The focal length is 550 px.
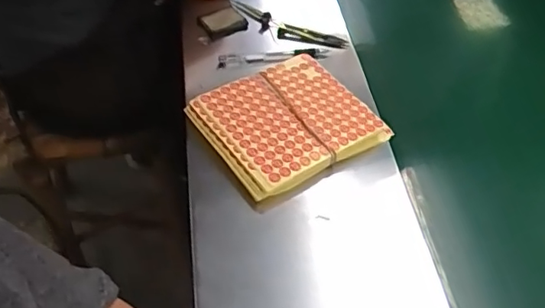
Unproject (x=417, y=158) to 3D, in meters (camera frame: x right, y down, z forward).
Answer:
(0.595, 0.020, 2.269)

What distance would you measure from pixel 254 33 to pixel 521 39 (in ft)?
3.77

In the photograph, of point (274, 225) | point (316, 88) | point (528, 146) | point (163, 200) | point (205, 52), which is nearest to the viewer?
point (274, 225)

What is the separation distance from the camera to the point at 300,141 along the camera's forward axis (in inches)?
24.95

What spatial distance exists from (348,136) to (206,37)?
0.837 feet

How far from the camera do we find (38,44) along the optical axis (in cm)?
74.7

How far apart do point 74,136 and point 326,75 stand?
467 mm

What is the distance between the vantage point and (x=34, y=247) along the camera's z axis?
36.2 cm

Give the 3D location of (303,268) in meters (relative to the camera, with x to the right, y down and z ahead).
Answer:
(0.031, 0.113, 0.546)

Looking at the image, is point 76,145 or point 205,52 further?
point 76,145

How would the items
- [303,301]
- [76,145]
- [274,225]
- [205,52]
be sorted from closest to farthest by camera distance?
[303,301] → [274,225] → [205,52] → [76,145]

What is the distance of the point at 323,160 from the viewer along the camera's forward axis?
621 millimetres

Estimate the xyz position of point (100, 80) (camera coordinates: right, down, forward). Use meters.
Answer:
(-0.246, -0.105, 0.787)

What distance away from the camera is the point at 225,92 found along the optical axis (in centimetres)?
66.3

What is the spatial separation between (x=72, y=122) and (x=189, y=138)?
342mm

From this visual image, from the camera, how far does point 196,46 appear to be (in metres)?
0.75

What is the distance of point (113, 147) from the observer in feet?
3.14

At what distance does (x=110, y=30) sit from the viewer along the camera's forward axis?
720mm

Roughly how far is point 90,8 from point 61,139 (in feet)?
1.00

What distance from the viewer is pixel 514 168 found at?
1.99 meters

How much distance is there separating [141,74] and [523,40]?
128.3cm

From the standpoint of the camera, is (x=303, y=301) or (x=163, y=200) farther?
(x=163, y=200)

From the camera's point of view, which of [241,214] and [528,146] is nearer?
[241,214]
